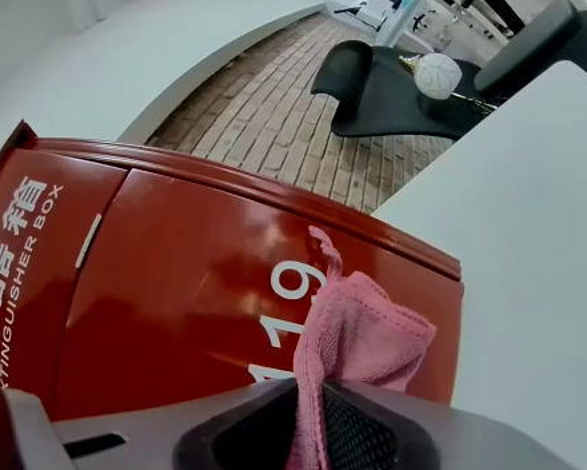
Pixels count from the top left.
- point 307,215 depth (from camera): 0.14 m
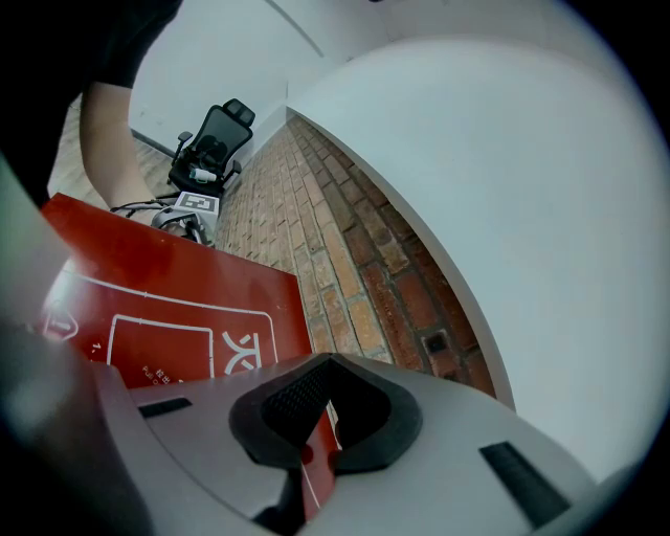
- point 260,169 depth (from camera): 1.12 m
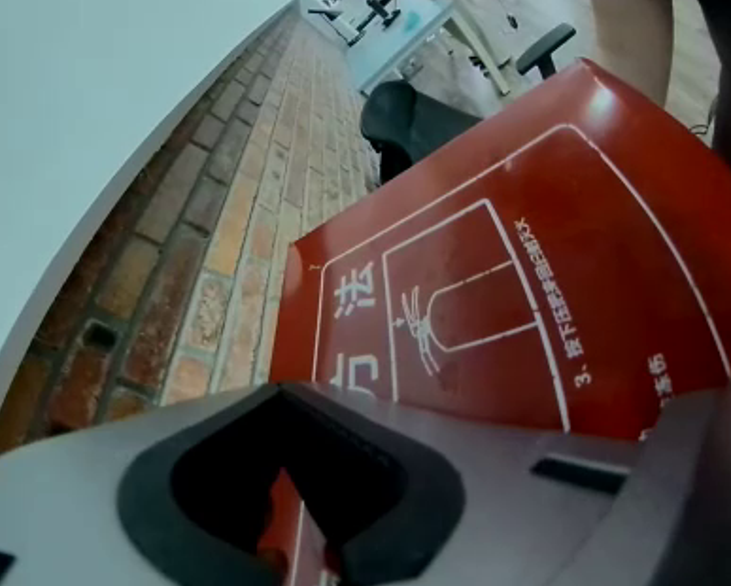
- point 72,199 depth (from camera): 0.13 m
